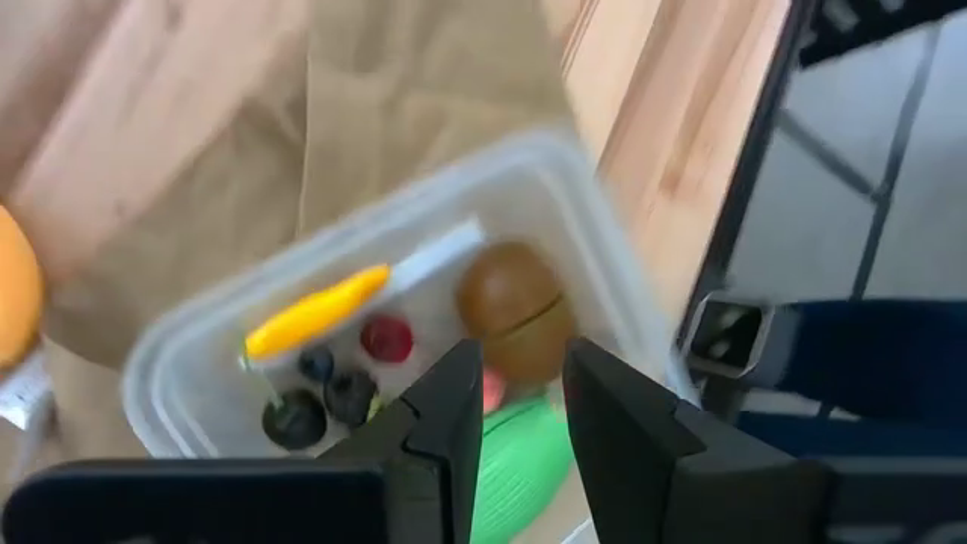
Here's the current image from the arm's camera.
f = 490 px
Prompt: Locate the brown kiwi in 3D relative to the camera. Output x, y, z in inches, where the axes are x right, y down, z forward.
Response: (0.4, 0.3, 8.1)

